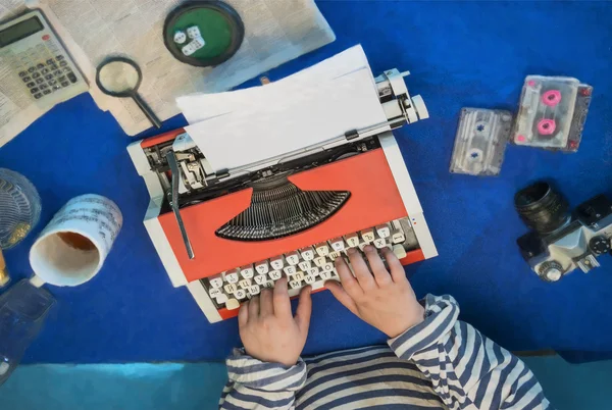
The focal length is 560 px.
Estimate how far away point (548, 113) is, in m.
1.118
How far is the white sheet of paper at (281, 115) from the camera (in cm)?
90.6
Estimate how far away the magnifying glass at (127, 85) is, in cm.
110.7
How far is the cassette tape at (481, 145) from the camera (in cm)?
116.6
